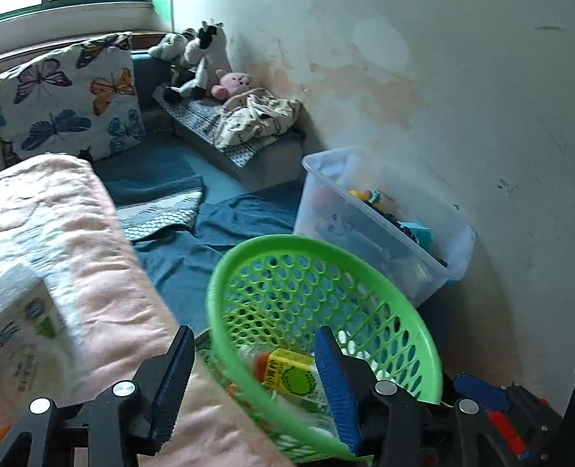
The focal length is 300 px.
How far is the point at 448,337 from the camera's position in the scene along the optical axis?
86.5 centimetres

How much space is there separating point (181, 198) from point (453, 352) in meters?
1.041

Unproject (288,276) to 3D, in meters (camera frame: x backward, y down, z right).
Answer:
(-0.386, 0.057, 0.002)

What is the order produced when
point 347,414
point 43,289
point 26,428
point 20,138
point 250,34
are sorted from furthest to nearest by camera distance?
point 250,34
point 20,138
point 43,289
point 347,414
point 26,428

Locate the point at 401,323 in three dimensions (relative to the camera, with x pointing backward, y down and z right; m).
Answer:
(-0.354, 0.114, 0.152)

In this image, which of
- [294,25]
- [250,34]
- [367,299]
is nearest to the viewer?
[367,299]

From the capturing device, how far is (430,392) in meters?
0.251

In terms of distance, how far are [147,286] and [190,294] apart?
0.361m

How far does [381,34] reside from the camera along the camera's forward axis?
698 mm

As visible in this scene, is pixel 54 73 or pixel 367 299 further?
pixel 54 73

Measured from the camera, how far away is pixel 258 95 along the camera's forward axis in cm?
100.5

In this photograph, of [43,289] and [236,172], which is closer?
[43,289]

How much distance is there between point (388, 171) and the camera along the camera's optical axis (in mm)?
851

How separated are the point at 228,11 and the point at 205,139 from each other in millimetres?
636

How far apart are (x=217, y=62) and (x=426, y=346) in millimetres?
1185

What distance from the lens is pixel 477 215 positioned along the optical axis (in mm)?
712

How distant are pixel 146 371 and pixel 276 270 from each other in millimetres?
293

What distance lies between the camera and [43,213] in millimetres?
280

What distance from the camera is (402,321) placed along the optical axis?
0.354 metres

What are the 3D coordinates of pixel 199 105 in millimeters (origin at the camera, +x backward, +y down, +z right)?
(-1037, -504, -328)

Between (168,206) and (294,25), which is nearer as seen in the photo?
(168,206)

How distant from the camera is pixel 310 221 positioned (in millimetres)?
730

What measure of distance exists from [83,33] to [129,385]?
6.412 ft
